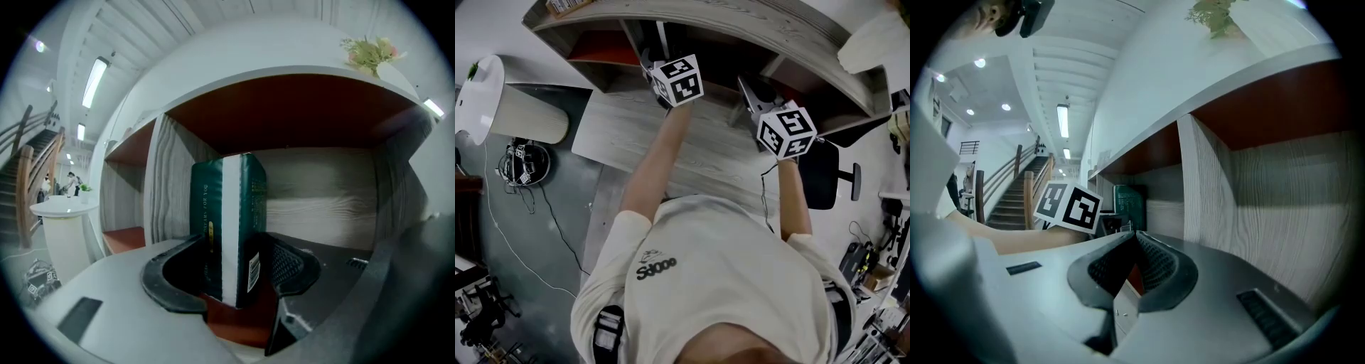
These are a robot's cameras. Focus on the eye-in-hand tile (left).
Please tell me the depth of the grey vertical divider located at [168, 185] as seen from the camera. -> approx. 0.095 m
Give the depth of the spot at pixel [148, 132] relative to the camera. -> approx. 0.116 m
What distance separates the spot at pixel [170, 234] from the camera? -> approx. 0.093 m
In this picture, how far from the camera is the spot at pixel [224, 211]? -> approx. 0.092 m
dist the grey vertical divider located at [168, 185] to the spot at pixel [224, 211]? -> approx. 0.060 m
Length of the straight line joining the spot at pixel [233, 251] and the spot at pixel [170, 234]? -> approx. 0.063 m
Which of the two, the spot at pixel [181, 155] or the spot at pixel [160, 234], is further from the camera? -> the spot at pixel [181, 155]
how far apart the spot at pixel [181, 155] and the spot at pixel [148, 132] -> approx. 0.066 m
